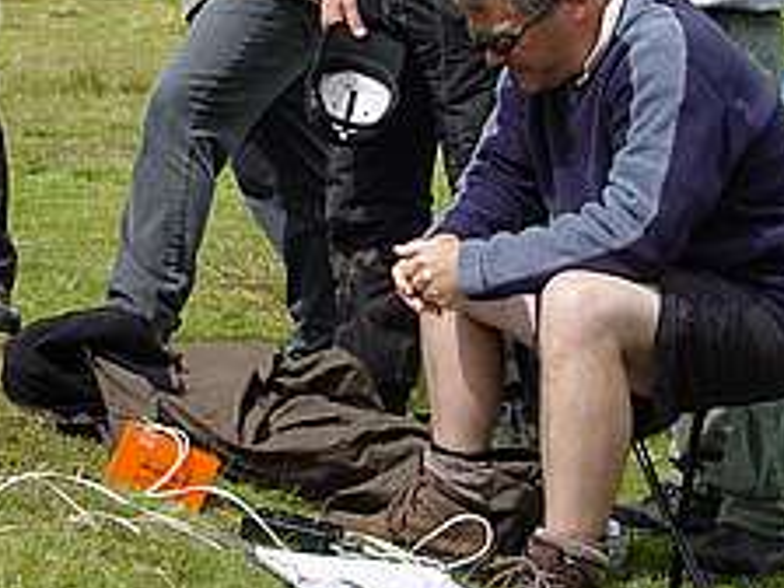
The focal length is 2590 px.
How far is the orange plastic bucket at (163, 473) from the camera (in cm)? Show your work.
Edges: (111, 449), (218, 479)
Physical size: about 27.3 cm
Apparent size = sqrt((218 - 111)^2 + (479 - 449)^2) = 111 px
Distance = focal length * physical size / apparent size = 2590 * 27.3 / 111 = 637.0 cm
